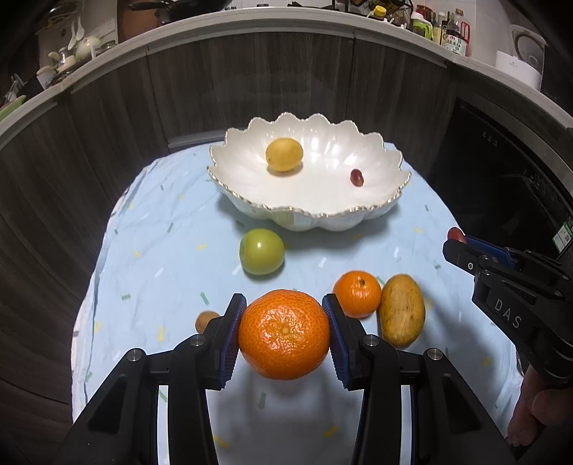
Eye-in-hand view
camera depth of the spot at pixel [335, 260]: 0.247 meters.
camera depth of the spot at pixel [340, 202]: 0.301 meters.
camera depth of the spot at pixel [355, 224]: 0.232 meters.
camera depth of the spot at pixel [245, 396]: 0.153 meters.
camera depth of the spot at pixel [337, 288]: 0.199 meters.
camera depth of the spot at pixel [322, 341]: 0.088 meters.
